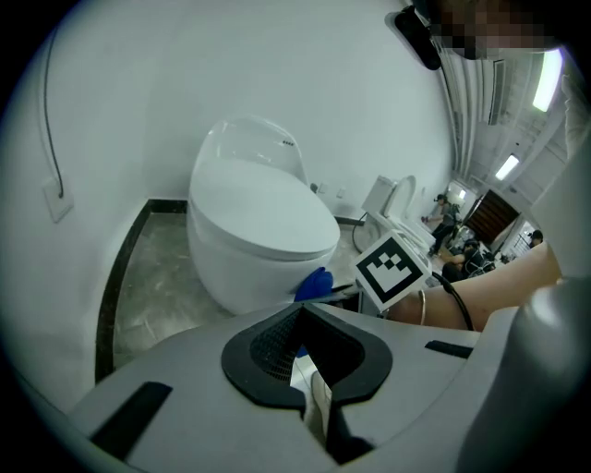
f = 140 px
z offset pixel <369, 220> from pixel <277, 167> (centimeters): 72
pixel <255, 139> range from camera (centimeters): 45
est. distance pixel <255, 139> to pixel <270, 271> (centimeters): 49
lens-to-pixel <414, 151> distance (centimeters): 137
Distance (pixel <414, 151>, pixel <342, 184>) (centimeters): 132
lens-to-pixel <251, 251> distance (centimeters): 21
